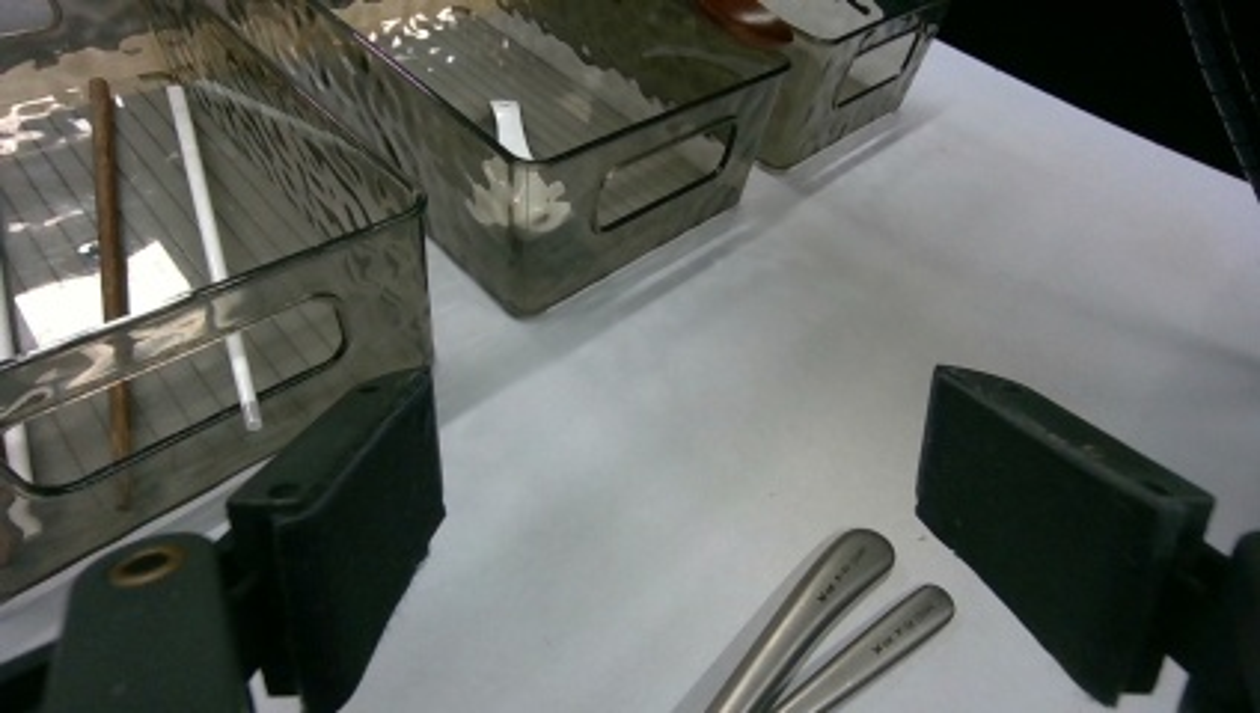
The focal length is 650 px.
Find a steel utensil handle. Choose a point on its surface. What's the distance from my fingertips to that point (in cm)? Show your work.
Where the fingertips would meet: at (684, 399), depth ≈ 11.4 cm
Steel utensil handle: at (851, 565), depth ≈ 21.9 cm
Forward = object depth - fingertip depth = 21.9 - 11.4 = 10.5 cm
Right of the fingertips ≈ 6.6 cm
Down from the fingertips ≈ 6.4 cm
Distance = √(forward² + right² + down²) = √(10.5² + 6.6² + 6.4²) = 14.0 cm
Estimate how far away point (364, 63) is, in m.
0.257
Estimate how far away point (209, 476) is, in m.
0.195
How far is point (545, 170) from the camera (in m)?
0.214
